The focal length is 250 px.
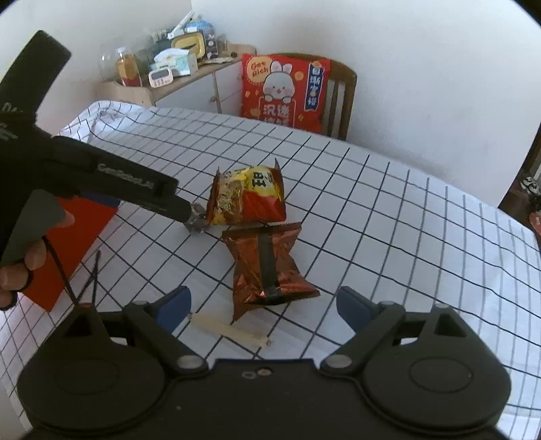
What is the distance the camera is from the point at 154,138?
437mm

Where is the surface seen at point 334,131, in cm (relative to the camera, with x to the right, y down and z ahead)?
(24.2, -35.8, 83.2)

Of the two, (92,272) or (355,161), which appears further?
(355,161)

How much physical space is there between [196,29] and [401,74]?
2.331 ft

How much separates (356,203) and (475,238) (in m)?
0.18

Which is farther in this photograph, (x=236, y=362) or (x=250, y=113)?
(x=250, y=113)

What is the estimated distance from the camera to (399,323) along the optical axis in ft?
0.24

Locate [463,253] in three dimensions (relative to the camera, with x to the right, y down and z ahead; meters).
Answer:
(0.241, 0.026, 0.240)

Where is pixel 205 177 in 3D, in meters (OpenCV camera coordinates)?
(-0.087, -0.078, 0.345)

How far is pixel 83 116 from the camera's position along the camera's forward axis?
49.8 cm

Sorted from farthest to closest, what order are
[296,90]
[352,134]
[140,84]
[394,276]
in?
[352,134], [296,90], [140,84], [394,276]

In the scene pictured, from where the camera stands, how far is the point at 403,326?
0.07m

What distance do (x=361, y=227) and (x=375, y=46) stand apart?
67.3cm

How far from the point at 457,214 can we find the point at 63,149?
40.9cm

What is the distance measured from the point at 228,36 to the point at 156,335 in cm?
106.8

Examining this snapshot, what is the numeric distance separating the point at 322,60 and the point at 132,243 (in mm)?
773

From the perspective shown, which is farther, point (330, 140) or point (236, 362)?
point (330, 140)

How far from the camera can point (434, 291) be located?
21.6 cm

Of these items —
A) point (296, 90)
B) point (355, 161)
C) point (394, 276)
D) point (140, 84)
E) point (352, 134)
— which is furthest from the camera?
point (352, 134)

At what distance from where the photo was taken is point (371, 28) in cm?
52.6

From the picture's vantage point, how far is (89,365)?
0.05 metres

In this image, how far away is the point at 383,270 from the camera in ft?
0.78

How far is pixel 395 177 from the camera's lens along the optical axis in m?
0.33
